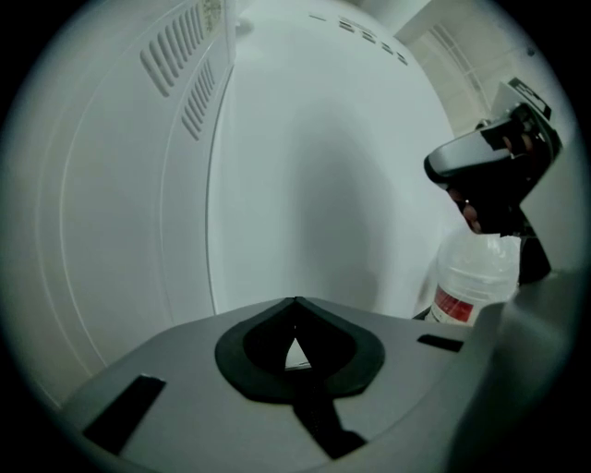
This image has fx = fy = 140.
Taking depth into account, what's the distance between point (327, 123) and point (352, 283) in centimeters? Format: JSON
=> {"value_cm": 31.9}
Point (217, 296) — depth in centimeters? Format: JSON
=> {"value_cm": 20.1}
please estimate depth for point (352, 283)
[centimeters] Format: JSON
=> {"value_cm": 26.1}
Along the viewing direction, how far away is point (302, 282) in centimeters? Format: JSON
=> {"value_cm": 23.4}
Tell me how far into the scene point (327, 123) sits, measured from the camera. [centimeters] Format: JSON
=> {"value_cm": 22.2}
